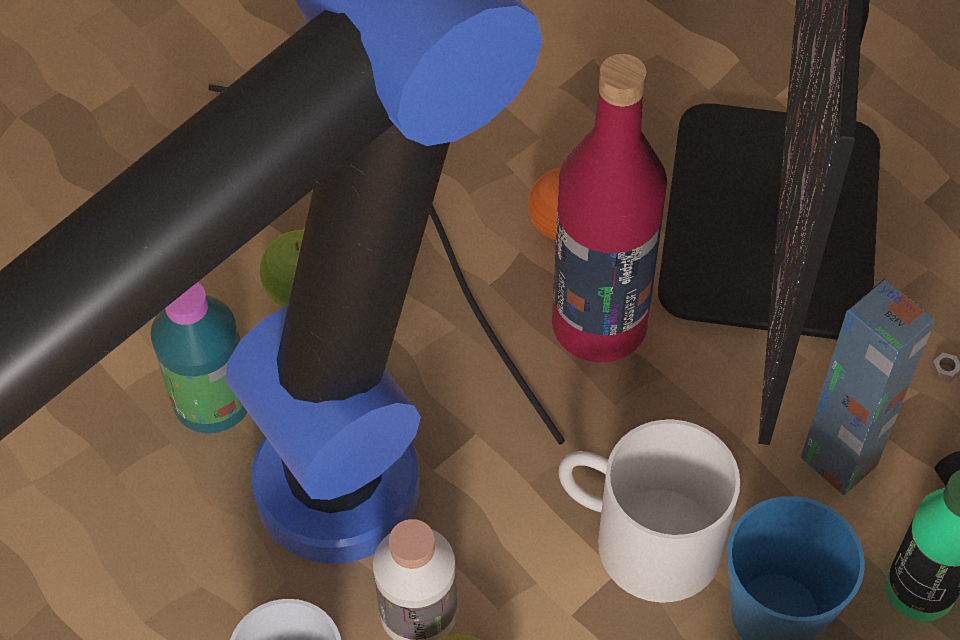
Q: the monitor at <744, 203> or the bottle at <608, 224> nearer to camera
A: the bottle
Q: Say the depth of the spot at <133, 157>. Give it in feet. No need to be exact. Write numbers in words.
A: five feet
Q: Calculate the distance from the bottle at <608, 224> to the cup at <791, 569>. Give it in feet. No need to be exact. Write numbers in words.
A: one foot
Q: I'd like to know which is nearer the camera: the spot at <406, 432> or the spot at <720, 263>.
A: the spot at <406, 432>
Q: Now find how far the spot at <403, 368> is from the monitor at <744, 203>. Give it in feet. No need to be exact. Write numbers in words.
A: one foot
